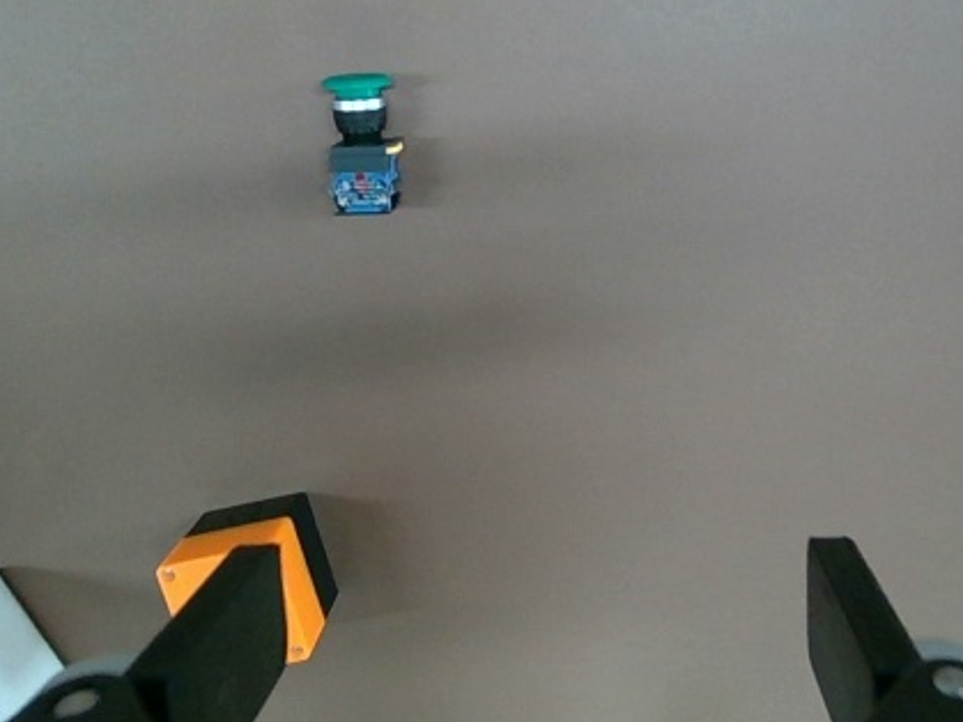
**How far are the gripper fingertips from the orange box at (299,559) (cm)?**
About 44.0 centimeters from the orange box at (299,559).

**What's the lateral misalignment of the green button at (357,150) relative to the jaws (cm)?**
Maybe 12.6 centimeters left.

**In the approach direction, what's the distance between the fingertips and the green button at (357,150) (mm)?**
Close to 351 millimeters.

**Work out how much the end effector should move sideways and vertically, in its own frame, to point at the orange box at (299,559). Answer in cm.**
You'd move 17.3 centimeters left and 18.4 centimeters down.

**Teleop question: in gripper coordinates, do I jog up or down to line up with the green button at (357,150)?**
It's up in the gripper's frame.

